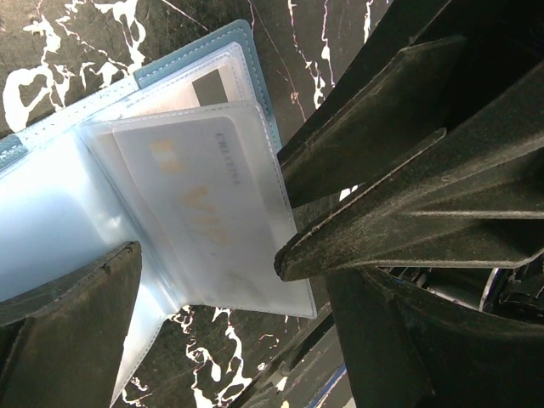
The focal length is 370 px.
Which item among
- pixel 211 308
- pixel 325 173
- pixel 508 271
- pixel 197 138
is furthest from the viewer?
pixel 508 271

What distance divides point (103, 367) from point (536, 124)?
0.411ft

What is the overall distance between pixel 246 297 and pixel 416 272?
11.20 inches

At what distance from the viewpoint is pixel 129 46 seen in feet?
0.408

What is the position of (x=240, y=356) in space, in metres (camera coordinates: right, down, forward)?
(-0.019, 0.094, 0.224)

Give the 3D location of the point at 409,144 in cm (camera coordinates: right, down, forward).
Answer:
(4.7, -2.0, 13.1)

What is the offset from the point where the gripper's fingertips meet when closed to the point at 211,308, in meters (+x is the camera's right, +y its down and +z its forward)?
(-0.016, 0.037, 0.045)

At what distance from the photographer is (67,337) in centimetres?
8.2

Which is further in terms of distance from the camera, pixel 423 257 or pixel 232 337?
pixel 232 337

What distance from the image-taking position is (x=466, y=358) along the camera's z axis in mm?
62

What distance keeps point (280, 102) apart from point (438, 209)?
10.7cm

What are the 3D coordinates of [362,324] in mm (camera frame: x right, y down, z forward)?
(26, 35, 108)

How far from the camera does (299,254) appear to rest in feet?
0.330

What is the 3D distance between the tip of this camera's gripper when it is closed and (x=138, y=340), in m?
0.062

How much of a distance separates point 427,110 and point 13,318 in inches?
4.94

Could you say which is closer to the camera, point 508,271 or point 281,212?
point 281,212

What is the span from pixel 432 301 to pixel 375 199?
2.8 cm

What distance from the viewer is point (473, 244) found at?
121 millimetres

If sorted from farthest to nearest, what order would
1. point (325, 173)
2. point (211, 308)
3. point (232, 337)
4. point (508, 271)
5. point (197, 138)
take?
point (508, 271), point (232, 337), point (211, 308), point (325, 173), point (197, 138)

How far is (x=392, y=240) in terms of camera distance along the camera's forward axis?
0.110 meters

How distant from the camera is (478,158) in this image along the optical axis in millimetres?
85

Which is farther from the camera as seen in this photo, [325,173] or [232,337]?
[232,337]

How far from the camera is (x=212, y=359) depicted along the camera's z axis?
8.09 inches

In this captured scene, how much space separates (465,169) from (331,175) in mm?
45

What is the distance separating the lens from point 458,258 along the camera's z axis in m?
0.118

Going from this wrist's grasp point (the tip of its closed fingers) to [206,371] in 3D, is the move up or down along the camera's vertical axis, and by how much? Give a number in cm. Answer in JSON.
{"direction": "down", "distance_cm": 7.6}

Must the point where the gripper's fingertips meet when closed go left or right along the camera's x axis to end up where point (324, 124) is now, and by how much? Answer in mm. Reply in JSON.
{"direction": "right", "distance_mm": 32}
